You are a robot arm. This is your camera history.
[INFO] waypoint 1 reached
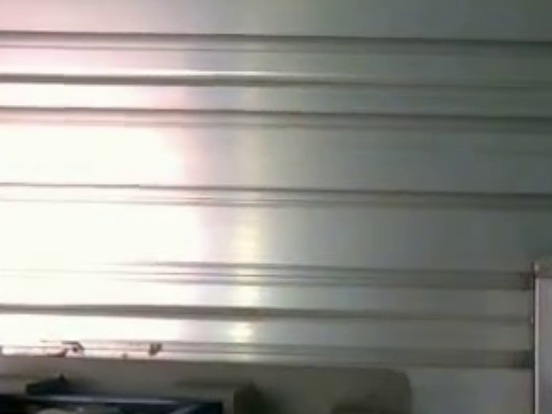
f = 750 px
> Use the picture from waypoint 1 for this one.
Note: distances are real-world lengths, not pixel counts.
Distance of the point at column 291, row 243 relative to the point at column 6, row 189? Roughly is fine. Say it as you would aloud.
Fifteen centimetres
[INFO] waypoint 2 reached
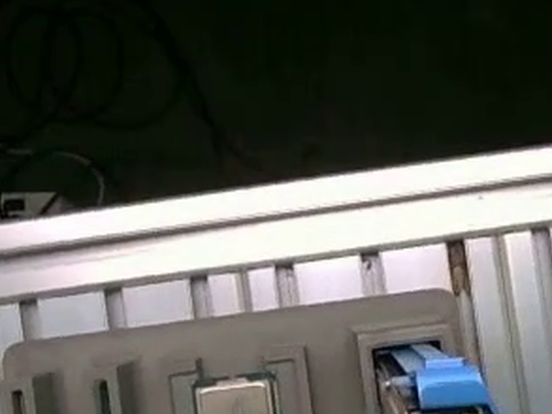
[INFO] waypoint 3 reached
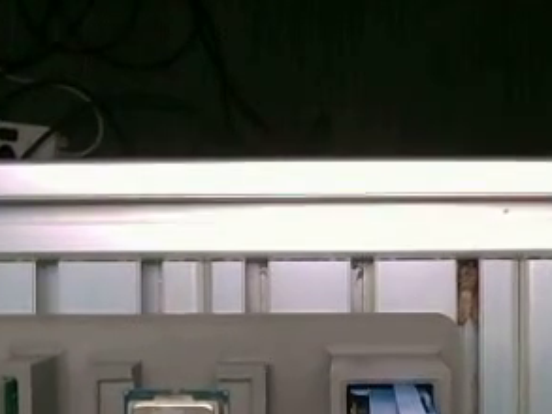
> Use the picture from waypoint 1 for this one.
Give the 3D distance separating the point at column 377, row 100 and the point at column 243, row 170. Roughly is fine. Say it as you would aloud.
Eight centimetres
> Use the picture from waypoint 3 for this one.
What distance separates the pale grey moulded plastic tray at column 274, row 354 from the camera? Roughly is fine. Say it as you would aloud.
Twenty-seven centimetres
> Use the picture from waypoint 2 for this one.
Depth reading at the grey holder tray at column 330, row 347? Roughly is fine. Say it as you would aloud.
Thirty-three centimetres
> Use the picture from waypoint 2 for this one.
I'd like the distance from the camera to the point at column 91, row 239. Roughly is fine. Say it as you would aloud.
Thirty-six centimetres
